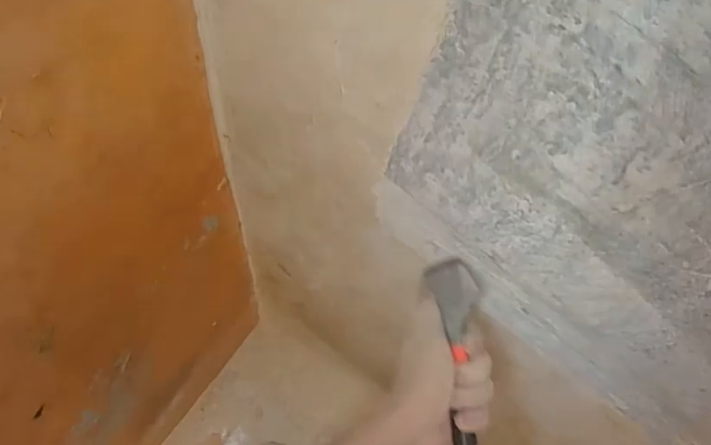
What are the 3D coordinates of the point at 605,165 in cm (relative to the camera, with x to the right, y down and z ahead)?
(11.3, -3.0, 22.7)

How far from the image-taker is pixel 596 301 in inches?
12.46

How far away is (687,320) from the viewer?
259mm

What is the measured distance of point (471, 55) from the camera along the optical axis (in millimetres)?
237

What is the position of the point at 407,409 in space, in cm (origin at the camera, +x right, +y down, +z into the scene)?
(3.7, 13.1, 36.3)

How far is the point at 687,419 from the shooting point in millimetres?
337

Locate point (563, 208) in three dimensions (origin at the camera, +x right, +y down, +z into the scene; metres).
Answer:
(0.111, -0.010, 0.275)

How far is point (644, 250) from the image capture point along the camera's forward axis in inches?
9.77

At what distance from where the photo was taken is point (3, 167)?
0.937 feet

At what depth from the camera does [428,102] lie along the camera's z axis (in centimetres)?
28.7

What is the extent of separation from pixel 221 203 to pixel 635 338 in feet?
1.66

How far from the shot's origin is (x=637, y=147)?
0.672ft

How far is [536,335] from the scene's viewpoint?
41.8cm
